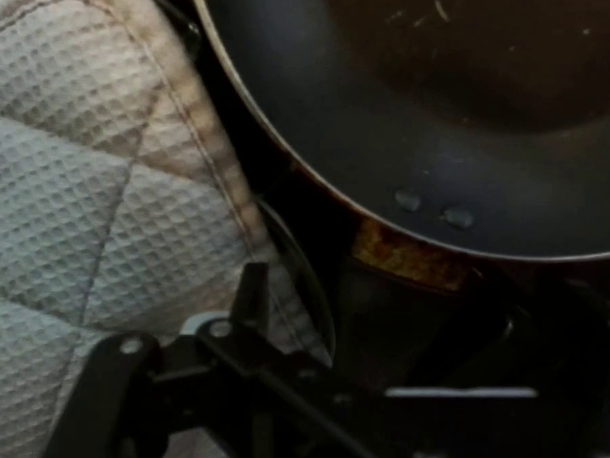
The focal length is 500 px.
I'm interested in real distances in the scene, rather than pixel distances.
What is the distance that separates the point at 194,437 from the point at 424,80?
14.6cm

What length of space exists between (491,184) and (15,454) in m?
0.174

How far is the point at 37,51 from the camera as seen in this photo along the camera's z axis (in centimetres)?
13.8

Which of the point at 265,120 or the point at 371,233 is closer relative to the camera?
the point at 265,120

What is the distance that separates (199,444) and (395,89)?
0.461ft

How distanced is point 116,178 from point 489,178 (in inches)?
4.63

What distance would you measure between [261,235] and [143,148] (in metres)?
0.046

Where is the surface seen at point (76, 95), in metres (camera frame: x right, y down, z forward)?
(-0.063, -0.037, 0.137)

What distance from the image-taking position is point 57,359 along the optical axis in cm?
14.9

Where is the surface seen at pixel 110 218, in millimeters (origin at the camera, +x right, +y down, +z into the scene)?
(-56, -3, 143)

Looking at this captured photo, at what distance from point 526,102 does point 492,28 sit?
2.8cm

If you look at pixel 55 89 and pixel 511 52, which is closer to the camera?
pixel 55 89

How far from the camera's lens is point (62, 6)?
0.137m

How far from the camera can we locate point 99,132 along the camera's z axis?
139 mm

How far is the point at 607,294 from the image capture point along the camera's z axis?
212 mm

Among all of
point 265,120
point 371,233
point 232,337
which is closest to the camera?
point 232,337

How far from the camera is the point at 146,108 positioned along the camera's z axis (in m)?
0.138

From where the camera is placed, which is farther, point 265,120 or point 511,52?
point 511,52

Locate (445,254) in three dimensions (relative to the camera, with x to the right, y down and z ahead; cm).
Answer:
(4.3, 0.8, 15.3)

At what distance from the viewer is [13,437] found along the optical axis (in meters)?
0.153

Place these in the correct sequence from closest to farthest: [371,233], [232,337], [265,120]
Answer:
[232,337]
[265,120]
[371,233]

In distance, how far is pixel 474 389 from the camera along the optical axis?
0.732 ft

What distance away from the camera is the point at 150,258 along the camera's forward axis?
0.147 meters
